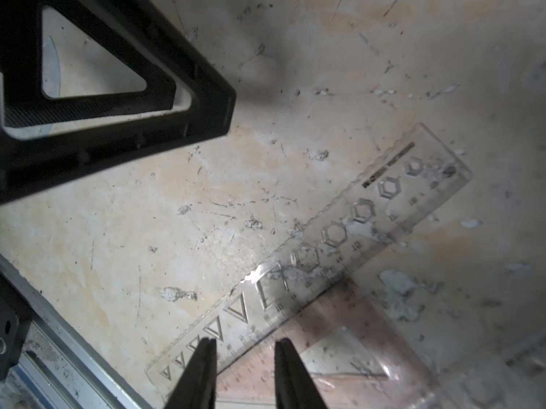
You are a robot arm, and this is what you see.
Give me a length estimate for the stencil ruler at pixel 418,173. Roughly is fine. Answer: ~21 cm
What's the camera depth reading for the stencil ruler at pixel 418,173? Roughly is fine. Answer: ~11 cm
